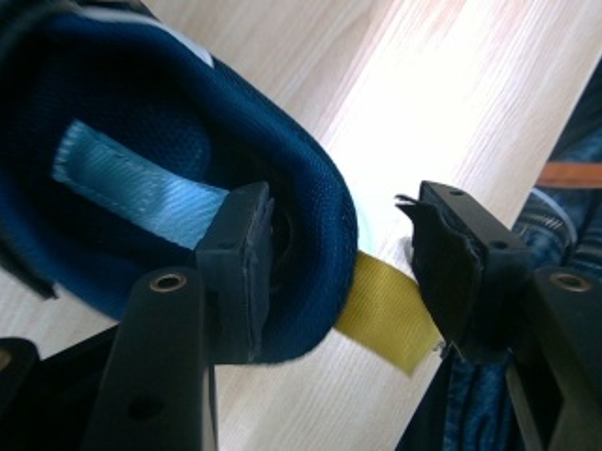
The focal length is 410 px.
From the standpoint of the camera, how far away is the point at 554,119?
215mm

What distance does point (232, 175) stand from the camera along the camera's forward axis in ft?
0.500

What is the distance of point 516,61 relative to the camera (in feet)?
0.689

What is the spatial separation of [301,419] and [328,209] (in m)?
0.119

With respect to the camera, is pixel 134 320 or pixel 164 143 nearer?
pixel 134 320

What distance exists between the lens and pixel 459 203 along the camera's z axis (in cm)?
9.5

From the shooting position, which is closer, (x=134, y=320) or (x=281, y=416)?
(x=134, y=320)

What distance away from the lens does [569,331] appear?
0.059 meters

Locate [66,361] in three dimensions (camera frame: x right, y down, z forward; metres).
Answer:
(-0.039, 0.023, 0.069)

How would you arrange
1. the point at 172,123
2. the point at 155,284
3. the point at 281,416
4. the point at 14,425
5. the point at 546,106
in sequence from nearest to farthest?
1. the point at 14,425
2. the point at 155,284
3. the point at 172,123
4. the point at 281,416
5. the point at 546,106

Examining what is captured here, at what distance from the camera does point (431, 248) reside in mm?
100

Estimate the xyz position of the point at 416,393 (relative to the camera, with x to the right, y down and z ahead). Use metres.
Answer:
(0.058, 0.085, 0.203)

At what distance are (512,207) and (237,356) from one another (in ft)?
0.594

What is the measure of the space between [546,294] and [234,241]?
0.057 metres

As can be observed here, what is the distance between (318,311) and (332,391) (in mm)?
93

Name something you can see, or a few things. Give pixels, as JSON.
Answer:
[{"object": "heel collar", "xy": [294, 188]}]

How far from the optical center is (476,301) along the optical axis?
7.9cm

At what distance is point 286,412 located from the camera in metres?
0.191
